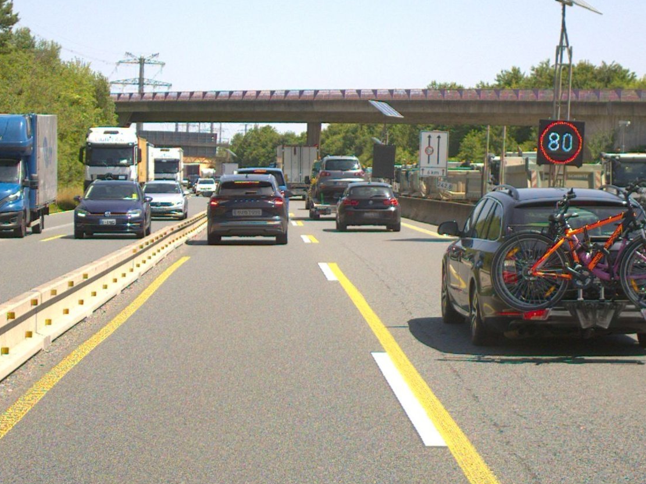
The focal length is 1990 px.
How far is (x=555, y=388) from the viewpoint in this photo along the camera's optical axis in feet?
48.3

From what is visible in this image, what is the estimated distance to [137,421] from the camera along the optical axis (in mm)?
12409

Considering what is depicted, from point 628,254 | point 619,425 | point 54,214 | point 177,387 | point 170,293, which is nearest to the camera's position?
point 619,425

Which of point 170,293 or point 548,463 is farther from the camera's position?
point 170,293

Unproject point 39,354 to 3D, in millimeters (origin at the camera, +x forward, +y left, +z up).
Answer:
(15568, 2217, -879)

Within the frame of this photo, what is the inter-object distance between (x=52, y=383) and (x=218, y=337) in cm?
434

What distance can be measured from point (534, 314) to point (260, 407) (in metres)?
4.05

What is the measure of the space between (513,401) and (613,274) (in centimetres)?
265

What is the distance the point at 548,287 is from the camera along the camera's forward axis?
1624 cm

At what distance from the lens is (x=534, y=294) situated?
16458 millimetres

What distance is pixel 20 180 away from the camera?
50.4 meters

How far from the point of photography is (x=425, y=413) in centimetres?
1296

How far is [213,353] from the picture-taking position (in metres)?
17.0

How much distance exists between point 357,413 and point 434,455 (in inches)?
75.0

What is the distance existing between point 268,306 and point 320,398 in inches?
370

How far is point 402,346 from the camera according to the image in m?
18.0

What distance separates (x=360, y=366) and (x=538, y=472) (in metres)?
5.60

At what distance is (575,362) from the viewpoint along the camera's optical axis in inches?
655

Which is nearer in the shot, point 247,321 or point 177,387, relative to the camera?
point 177,387

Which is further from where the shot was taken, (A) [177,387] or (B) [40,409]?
(A) [177,387]

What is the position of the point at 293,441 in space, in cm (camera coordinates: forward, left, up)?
(1148, 17, -114)

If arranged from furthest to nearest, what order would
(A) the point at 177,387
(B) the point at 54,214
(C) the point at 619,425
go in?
(B) the point at 54,214
(A) the point at 177,387
(C) the point at 619,425

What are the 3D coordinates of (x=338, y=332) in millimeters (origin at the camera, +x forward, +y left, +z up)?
(19421, -148, -877)
